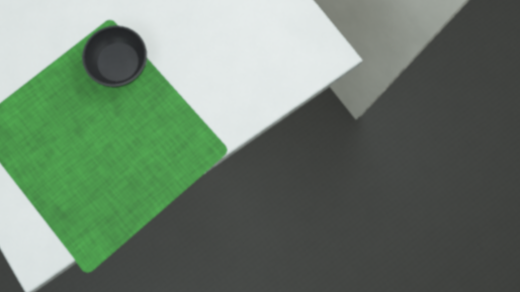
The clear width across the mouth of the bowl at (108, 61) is 3.4in.
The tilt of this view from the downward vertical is 12 deg.
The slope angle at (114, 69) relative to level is 0 deg.
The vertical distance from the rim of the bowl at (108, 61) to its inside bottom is 1.1in.
